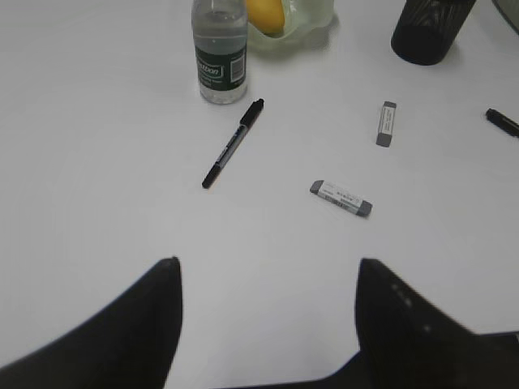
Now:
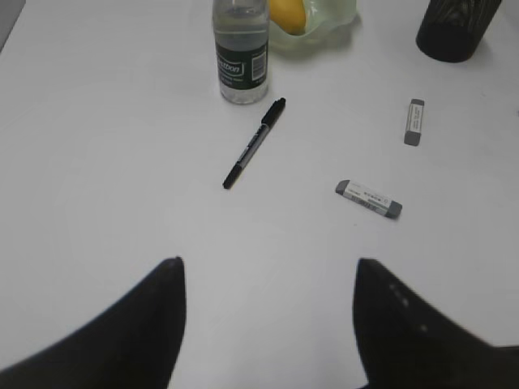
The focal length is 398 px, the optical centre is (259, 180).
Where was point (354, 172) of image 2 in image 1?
[328, 173]
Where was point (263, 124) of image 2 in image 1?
[241, 125]
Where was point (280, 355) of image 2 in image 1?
[255, 348]
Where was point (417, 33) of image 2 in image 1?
[392, 35]
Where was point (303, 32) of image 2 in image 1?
[282, 34]
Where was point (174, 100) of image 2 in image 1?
[155, 99]
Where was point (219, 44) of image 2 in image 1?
[199, 48]
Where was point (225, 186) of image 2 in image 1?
[204, 186]
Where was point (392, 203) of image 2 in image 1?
[363, 202]
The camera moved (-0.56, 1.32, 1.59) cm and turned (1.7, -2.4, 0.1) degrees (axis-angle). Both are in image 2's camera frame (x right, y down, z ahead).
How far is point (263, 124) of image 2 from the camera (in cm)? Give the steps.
Match in image 1: (241, 125)
Lens distortion: small
Without the rotation = (241, 125) rotated by (-1.7, 2.4, -0.1) degrees = (258, 137)
Shift in y = 137 − 124 = 13 px
Pixels from centre = 137 − 180 = -43 px
Depth = (focal length × move down − pixels from centre × move ahead) / shift = (398 × 1.32 − (-43) × 1.59) / 13 = (525.36 − (-68.37)) / 13 = 593.73 / 13 = 45.7 cm
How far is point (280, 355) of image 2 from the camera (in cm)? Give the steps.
Match in image 1: (255, 348)
Lens distortion: small
Without the rotation = (255, 348) rotated by (-1.7, 2.4, -0.1) degrees = (272, 362)
Shift in x = 272 − 280 = -8 px, too small to triangulate
Depth by eye ≈ 31.7 cm
